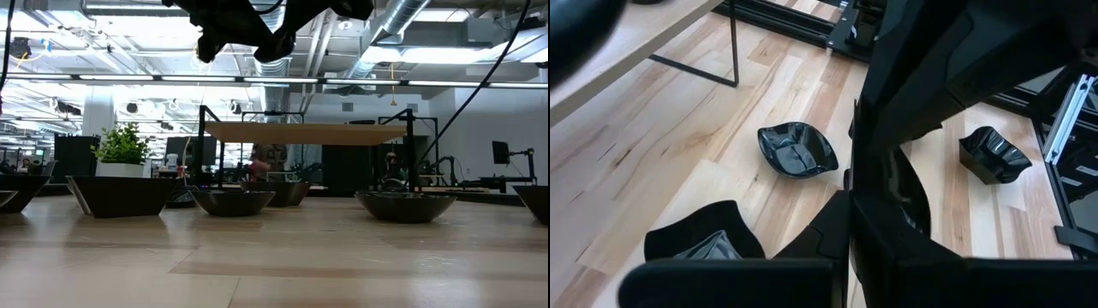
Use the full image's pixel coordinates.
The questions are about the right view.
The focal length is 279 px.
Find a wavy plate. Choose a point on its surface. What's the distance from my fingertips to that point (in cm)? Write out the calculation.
Where the fingertips would meet: at (851, 205), depth ≈ 11.0 cm
Wavy plate: at (796, 149), depth ≈ 36.4 cm
Ahead = object depth − fingertip depth = 36.4 − 11.0 = 25.4 cm
Right of the fingertips ≈ -4.8 cm
Down from the fingertips ≈ -2.8 cm
Total distance = √(ahead² + right² + down²) = √(25.4² + (-4.8)² + (-2.8)²) = 26.0 cm
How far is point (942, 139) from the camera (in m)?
0.45
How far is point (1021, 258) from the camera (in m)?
0.35
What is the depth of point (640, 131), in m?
0.35
